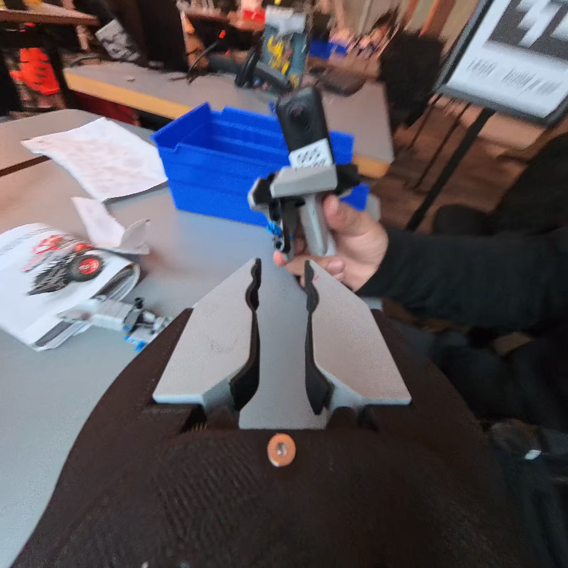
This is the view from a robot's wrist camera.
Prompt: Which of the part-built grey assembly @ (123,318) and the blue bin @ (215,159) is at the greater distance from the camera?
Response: the blue bin

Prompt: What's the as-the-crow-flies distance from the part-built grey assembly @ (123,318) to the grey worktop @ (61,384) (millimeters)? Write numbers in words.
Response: sixty-five millimetres

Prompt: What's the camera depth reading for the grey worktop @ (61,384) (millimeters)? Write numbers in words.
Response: one hundred ninety-one millimetres

